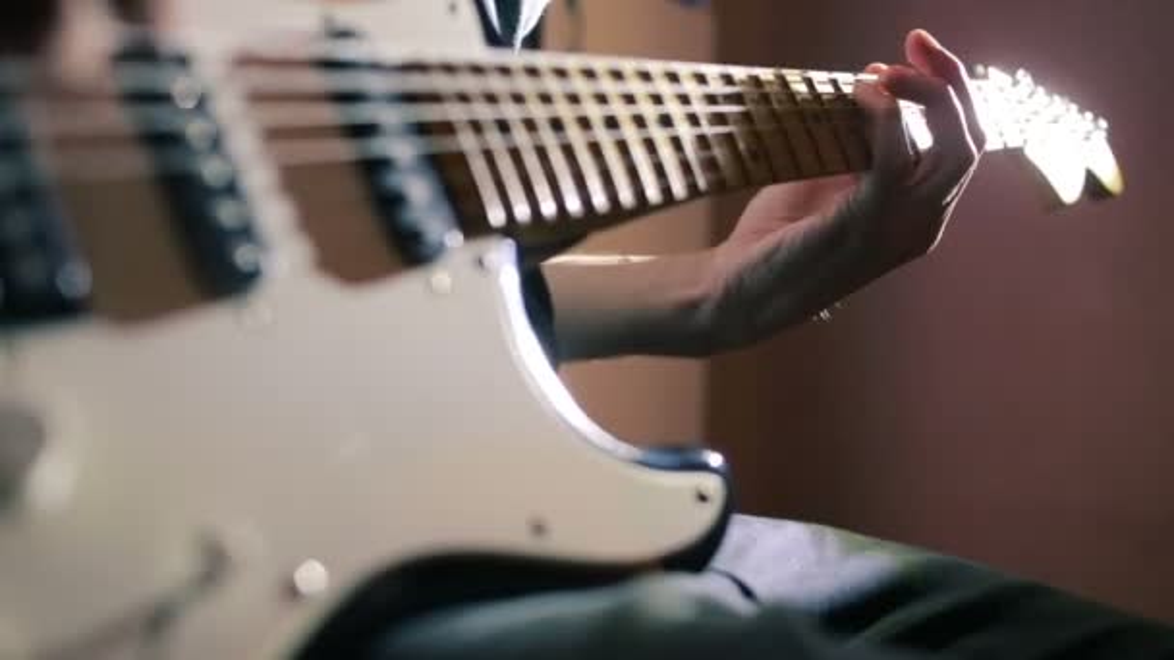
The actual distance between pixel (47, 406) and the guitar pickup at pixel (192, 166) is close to 8.2 cm.
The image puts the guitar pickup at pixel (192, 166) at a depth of 52.3 cm.
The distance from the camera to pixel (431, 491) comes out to 54.9 cm.
